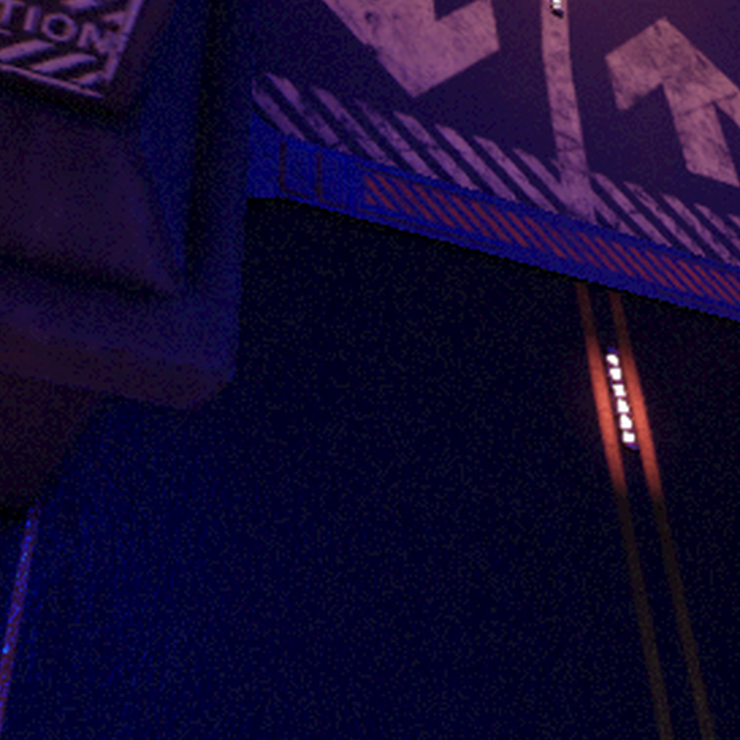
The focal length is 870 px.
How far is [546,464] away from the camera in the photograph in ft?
32.3

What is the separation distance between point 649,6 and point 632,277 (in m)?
5.96

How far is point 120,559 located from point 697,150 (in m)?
10.5

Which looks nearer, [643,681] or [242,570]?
[242,570]

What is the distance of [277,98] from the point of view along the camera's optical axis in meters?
10.0

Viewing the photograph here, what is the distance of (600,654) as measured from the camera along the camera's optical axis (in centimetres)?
930

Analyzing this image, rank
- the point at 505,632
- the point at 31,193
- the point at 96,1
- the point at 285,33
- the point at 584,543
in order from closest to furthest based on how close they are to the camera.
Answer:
the point at 96,1
the point at 31,193
the point at 505,632
the point at 584,543
the point at 285,33

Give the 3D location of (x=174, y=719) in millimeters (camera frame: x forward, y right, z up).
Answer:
(7070, -1563, -2624)

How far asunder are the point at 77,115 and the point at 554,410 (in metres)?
7.83

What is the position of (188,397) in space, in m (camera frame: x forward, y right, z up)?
(3.83, -0.82, -0.11)

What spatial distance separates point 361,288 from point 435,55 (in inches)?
164

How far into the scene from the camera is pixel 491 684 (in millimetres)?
8596

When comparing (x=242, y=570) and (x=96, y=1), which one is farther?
(x=242, y=570)

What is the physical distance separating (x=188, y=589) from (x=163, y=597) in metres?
0.22

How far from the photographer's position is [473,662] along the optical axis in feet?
28.1

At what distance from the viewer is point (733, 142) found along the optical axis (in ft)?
46.4

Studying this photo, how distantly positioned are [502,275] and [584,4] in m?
6.01

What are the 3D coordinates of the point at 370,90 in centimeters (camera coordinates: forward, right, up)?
(1083, -1, 357)

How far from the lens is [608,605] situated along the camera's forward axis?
377 inches

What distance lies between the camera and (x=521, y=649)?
8.88 meters

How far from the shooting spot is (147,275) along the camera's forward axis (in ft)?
11.4

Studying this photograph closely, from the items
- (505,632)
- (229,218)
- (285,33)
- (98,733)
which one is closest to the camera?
(229,218)

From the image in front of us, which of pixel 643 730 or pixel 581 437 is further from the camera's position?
pixel 581 437
